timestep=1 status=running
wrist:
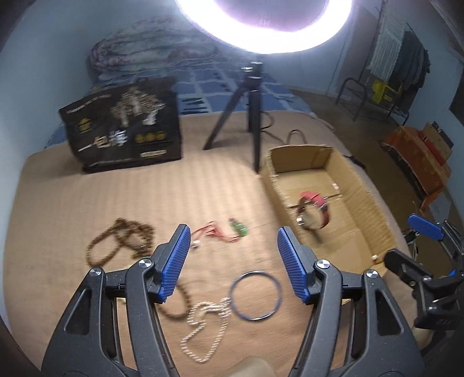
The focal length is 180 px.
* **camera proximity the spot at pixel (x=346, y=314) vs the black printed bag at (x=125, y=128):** spot at pixel (x=346, y=314)
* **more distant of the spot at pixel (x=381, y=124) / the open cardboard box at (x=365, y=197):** spot at pixel (x=381, y=124)
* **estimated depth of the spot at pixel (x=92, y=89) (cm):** 61.6
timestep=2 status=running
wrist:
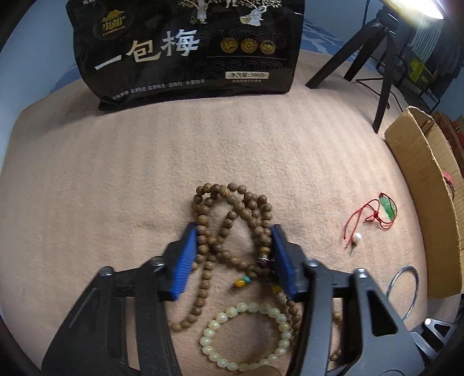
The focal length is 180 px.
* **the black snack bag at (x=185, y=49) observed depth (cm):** 13.4
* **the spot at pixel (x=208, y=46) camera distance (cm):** 13.5
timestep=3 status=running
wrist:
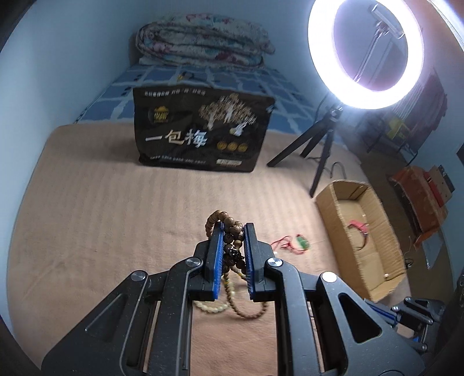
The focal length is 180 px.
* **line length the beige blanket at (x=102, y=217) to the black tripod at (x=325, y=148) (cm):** 43.2
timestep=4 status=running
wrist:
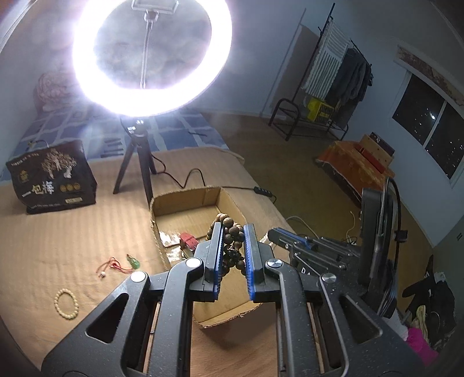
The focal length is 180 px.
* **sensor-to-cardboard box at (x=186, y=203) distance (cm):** 38.8
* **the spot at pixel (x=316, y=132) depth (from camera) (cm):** 244.3
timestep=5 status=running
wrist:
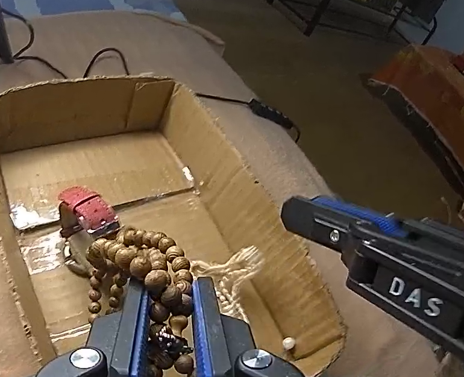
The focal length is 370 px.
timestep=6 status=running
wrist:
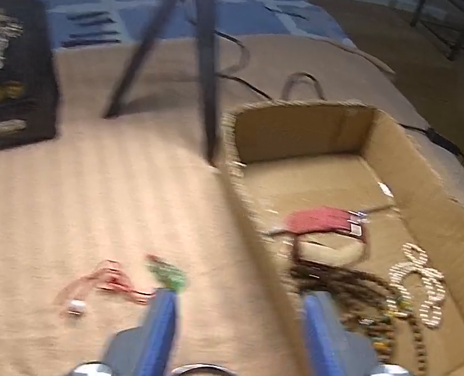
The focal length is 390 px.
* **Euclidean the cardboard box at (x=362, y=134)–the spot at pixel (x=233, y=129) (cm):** 14.3
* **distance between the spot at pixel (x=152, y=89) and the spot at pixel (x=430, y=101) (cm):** 115.7
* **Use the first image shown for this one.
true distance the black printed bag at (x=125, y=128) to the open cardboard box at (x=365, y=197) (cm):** 45.8
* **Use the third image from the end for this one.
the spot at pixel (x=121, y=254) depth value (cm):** 27.8
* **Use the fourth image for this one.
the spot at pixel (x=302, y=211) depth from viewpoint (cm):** 104.5
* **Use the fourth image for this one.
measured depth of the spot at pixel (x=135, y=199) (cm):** 38.3
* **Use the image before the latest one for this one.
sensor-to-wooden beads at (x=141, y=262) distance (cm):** 11.1
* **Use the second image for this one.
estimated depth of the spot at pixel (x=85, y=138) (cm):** 14.2
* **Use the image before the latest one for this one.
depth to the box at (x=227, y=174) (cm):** 29.4
